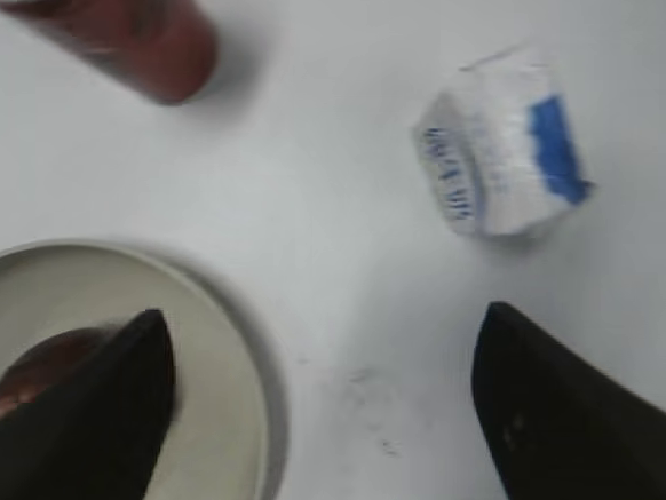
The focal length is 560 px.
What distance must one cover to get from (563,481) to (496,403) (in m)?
0.025

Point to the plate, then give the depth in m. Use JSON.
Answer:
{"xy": [221, 371], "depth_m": 0.306}

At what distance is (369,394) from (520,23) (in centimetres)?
20.9

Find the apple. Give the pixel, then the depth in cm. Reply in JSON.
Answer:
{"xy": [44, 371], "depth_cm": 26.8}

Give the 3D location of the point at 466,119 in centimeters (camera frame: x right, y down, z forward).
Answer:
(4.0, -3.9, 16.8)

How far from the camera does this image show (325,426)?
30.8 cm

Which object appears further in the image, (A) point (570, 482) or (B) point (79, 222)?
(B) point (79, 222)

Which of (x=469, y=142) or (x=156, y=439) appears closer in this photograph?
(x=156, y=439)

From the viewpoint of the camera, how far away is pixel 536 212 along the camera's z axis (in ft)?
0.527

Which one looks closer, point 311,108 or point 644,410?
point 644,410

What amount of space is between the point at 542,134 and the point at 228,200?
0.188 m

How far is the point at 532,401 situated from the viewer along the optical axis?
95 millimetres

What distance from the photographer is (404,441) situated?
305 millimetres

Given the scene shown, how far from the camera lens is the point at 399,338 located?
11.89 inches

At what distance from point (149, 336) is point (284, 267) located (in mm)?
200

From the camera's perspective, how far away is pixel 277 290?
12.04 inches

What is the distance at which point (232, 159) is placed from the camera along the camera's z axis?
30.3 centimetres

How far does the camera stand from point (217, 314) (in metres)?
0.299

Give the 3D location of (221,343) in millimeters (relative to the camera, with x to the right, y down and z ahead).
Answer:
(-61, 51, 307)
